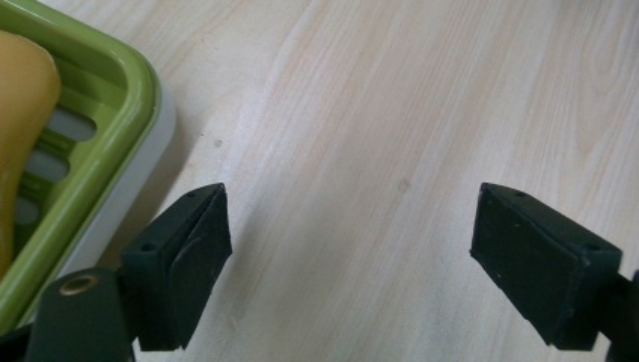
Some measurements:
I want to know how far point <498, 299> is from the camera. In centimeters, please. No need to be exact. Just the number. 14
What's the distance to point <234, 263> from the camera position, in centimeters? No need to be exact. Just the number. 13
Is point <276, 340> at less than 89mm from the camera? no
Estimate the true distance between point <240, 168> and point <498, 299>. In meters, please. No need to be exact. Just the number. 0.13
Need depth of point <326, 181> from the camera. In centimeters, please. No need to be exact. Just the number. 14
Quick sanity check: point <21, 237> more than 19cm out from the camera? no
